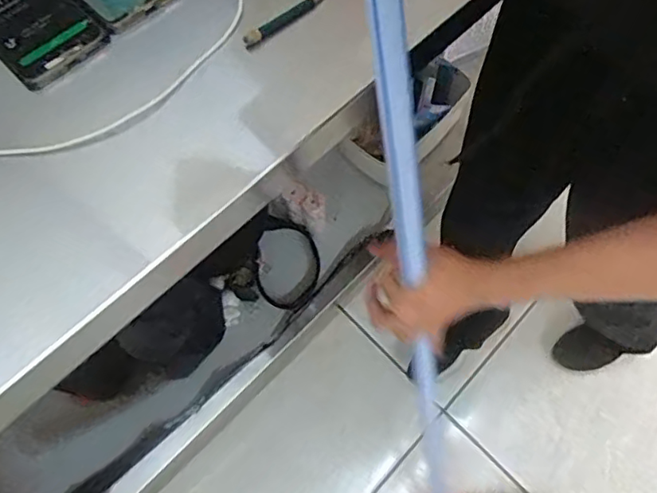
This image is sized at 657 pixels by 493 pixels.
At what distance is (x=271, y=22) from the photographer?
0.47 m

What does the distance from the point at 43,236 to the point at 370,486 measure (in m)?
0.78

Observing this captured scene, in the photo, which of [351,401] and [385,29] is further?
[351,401]

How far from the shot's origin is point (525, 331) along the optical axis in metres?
1.16

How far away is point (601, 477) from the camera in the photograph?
3.541ft

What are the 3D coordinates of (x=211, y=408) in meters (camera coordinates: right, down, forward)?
(-0.190, 0.260, 1.013)

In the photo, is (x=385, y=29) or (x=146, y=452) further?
(x=146, y=452)

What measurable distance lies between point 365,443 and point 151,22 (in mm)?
903

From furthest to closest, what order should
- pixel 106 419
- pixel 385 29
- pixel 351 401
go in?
pixel 351 401
pixel 106 419
pixel 385 29

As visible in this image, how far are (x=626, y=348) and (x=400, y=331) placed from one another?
2.455ft

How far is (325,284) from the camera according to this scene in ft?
3.46

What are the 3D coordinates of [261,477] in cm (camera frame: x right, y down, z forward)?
(-11.8, 42.3, 115.3)

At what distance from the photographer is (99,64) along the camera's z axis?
1.565ft

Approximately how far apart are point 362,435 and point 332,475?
0.289 feet

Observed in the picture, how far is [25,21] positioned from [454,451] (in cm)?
99.0

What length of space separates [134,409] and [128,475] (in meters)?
0.10

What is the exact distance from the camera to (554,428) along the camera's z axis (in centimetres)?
111.4

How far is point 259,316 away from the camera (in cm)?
103.8

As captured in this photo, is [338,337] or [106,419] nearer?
[106,419]

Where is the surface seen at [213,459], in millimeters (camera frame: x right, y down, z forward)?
(-210, 392, 1165)

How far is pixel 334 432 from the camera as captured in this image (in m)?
1.17

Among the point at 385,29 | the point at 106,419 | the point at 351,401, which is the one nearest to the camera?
the point at 385,29

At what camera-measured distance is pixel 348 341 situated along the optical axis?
1.23 m
